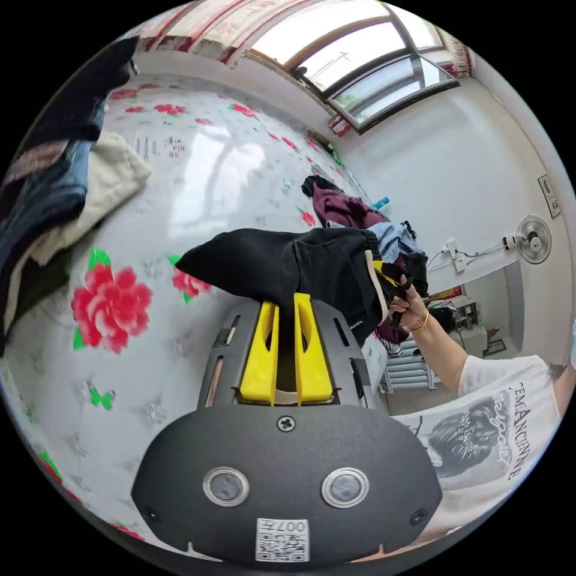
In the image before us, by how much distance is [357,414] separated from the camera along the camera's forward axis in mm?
48

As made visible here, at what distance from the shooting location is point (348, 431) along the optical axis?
0.044m

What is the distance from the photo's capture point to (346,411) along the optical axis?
0.164ft

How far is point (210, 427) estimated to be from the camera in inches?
1.70

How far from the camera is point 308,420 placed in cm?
4.8

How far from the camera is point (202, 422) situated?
0.145 feet

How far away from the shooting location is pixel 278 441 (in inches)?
1.65

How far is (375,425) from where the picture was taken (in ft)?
0.146

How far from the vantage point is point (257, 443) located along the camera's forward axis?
4.1cm
